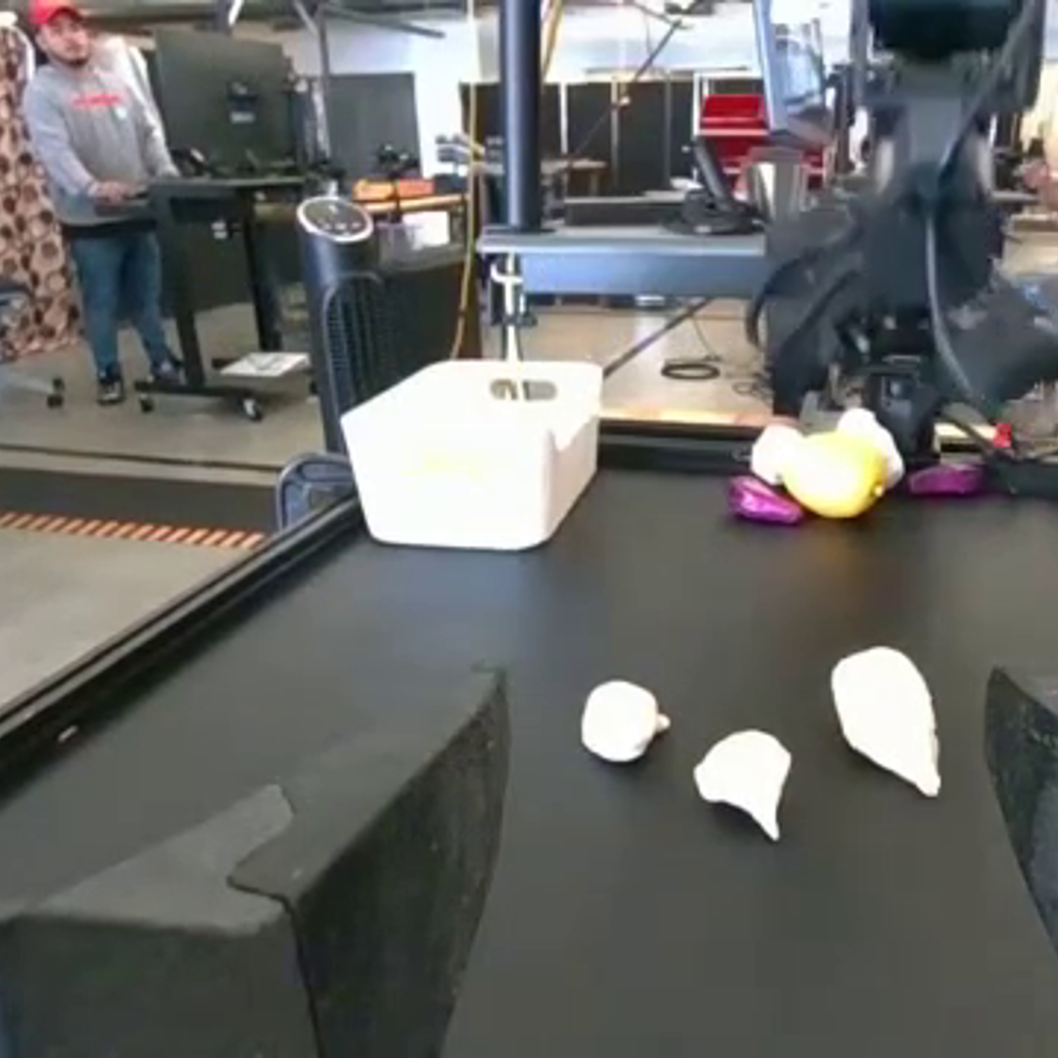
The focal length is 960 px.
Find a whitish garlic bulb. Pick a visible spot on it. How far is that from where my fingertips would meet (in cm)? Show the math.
Where the fingertips would meet: at (755, 704), depth ≈ 11.0 cm
Whitish garlic bulb: at (621, 721), depth ≈ 40.3 cm
Forward = object depth - fingertip depth = 40.3 - 11.0 = 29.3 cm
Right of the fingertips ≈ -2.9 cm
Down from the fingertips ≈ 5.8 cm
Straight-line distance = sqrt(forward^2 + right^2 + down^2) = sqrt(29.3^2 + (-2.9)^2 + 5.8^2) = 30.0 cm
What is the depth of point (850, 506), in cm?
66.2
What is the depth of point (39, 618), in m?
2.300
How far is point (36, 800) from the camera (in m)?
0.385
